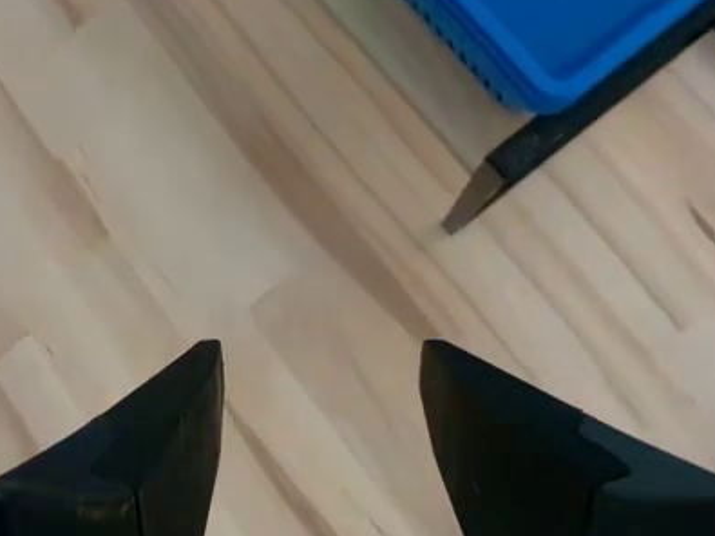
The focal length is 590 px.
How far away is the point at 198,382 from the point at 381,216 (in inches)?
12.65

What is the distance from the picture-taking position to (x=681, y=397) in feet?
1.265

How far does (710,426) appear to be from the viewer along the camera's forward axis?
1.260ft

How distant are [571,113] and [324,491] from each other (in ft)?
0.924

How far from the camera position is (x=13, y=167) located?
1.339 feet

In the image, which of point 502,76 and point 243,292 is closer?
point 502,76

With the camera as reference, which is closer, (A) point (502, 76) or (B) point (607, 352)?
(A) point (502, 76)

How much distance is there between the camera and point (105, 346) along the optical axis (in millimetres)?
398

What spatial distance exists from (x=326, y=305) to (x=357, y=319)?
2.2cm

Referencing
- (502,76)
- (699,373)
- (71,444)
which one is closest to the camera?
(71,444)

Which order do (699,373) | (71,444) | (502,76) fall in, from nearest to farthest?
(71,444)
(502,76)
(699,373)

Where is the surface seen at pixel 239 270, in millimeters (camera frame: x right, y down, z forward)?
(-82, 2, 398)

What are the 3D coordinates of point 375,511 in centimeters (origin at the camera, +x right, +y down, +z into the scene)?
(1.0, 15.7, 38.6)

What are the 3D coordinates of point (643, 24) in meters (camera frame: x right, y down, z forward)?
(0.082, -0.070, 0.182)

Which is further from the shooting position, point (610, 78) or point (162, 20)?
point (162, 20)

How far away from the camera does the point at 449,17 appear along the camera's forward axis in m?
0.192

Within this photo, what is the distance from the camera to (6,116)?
41.1 cm

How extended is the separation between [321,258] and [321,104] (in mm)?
106

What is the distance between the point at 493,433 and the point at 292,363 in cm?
32.0

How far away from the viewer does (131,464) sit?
2.34 inches

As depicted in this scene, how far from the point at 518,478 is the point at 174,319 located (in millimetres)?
353

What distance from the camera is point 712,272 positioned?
38.9 cm

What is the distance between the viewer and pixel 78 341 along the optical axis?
0.399 m
